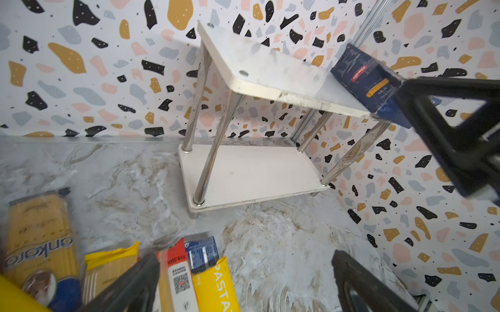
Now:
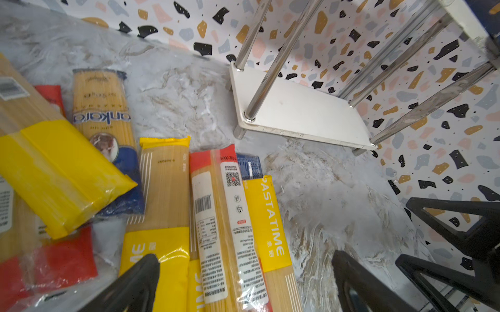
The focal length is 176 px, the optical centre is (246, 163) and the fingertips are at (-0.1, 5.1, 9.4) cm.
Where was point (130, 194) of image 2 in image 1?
out of view
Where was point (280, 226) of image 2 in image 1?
out of view
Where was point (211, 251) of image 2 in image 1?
out of view
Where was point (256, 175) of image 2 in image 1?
[212, 259]
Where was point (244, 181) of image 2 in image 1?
[196, 276]
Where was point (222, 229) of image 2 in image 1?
out of view
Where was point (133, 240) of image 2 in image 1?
out of view
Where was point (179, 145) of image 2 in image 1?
[125, 256]
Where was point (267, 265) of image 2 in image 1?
out of view
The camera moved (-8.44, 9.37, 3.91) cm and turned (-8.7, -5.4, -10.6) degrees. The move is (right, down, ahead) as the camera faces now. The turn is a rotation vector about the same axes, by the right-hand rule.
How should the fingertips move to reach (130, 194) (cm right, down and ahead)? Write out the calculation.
In image 1: out of view, so can't triangulate
Depth ≈ 24.2 cm
Right of the camera ≈ -16.1 cm
Down from the camera ≈ 4.0 cm
From the fingertips = (right, down, depth) - fingertips = (-16.1, 4.0, 24.2) - (-0.1, 5.1, 9.4) = (-16.0, -1.1, 14.8) cm
Between the fingers? no
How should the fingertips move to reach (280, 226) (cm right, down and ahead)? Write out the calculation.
In image 1: out of view, so can't triangulate
Depth ≈ 29.9 cm
Right of the camera ≈ 5.7 cm
Down from the camera ≈ 9.9 cm
From the fingertips = (right, down, depth) - fingertips = (5.7, 9.9, 29.9) - (-0.1, 5.1, 9.4) = (5.8, 4.8, 20.5) cm
Between the fingers? no
